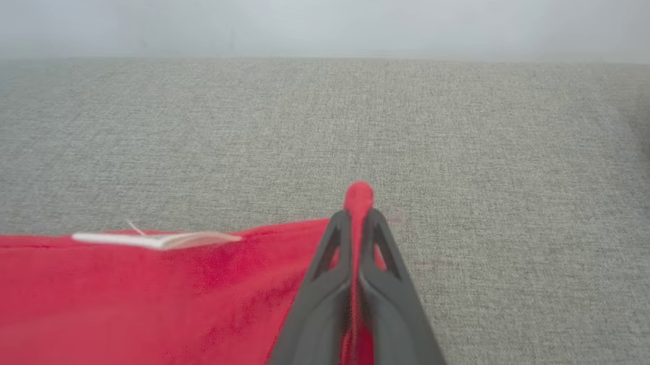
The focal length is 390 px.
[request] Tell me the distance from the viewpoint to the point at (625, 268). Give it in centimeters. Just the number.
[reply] 14.1
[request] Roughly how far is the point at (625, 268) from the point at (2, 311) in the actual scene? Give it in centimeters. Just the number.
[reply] 24.6
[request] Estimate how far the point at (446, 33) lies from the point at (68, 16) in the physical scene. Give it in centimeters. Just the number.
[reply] 39.8
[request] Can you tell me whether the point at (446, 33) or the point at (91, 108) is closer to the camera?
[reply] point at (91, 108)
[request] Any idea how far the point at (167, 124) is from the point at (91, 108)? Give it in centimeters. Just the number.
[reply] 6.0
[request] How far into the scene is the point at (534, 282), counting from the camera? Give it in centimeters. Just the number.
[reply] 14.2
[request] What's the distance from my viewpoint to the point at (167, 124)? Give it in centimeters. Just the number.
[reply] 23.6
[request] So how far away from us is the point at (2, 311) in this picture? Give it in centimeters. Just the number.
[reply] 15.3
